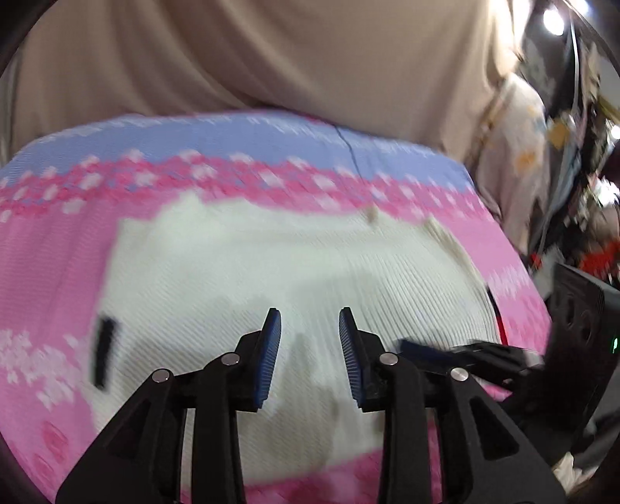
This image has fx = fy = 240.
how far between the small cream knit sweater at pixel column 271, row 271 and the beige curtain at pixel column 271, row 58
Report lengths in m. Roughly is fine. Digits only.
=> 0.47
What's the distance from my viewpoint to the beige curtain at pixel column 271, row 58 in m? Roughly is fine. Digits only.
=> 0.37
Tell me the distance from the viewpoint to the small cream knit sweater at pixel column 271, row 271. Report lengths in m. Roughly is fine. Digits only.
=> 0.21
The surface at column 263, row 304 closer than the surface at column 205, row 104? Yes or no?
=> Yes.
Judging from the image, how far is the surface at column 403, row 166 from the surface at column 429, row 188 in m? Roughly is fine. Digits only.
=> 0.08
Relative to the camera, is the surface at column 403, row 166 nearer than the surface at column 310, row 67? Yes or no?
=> No.
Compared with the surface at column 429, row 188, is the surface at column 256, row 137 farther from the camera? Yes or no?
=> No.
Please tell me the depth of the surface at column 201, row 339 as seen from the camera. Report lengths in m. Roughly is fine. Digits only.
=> 0.15
